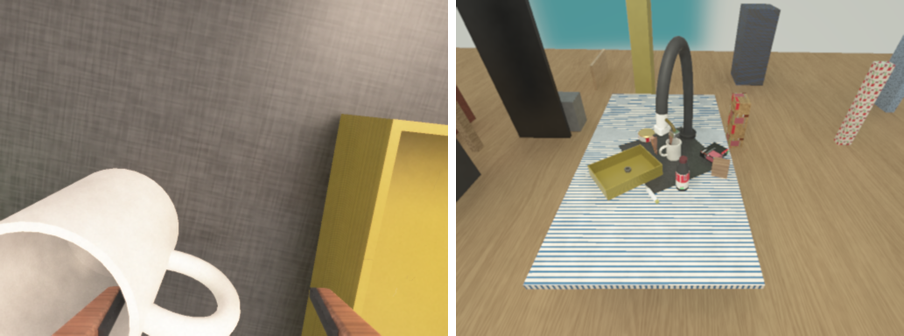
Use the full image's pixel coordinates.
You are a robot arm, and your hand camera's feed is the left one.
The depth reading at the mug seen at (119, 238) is 11.2 centimeters.
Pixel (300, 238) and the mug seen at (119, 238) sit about 10.7 centimeters from each other.
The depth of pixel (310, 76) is 16.6 centimeters.
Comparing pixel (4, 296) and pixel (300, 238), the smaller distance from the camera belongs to pixel (4, 296).
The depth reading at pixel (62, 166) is 17.8 centimeters.
